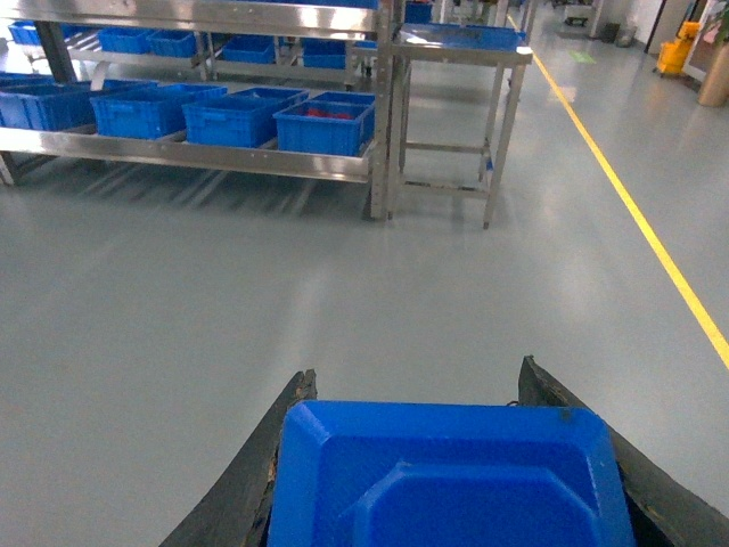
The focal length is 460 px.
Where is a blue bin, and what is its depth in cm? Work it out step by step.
Pixel: (373, 473)
Opposite edges: (277, 474), (617, 474)
Span in the image = 617 − 277 = 340 px
Actual span ≈ 4.8 cm
Distance from the camera = focal length × actual span / span in the image = 460 × 4.8 / 340 = 6.5 cm
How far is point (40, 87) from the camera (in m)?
2.188
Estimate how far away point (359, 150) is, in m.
1.989
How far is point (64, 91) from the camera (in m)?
2.167
